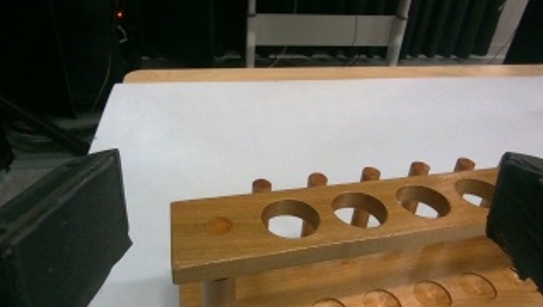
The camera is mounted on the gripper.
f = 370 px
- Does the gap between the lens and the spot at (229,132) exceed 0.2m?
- yes
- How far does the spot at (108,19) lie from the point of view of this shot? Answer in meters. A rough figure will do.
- About 1.31m from the camera.
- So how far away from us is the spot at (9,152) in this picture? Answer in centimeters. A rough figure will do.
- The camera is 131cm from the spot at (9,152).
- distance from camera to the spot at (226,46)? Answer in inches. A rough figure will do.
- It's roughly 89in from the lens.
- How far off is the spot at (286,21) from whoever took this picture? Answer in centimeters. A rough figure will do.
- 178cm or so.
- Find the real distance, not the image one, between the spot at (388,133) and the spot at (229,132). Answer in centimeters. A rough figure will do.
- Close to 16cm.
